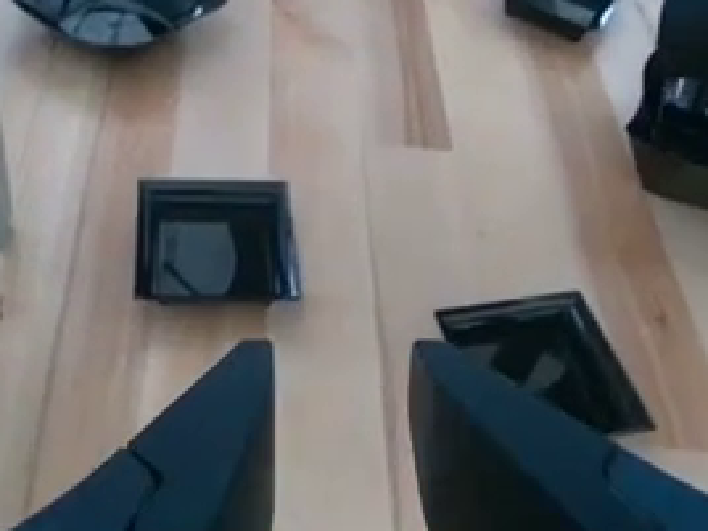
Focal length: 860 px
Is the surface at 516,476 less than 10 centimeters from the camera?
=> yes
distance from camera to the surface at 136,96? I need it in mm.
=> 402 millimeters
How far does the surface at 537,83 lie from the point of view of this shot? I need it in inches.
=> 17.9 inches
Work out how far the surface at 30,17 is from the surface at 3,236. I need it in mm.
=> 154 millimeters
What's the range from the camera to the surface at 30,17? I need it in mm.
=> 428 millimeters
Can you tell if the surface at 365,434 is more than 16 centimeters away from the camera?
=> yes
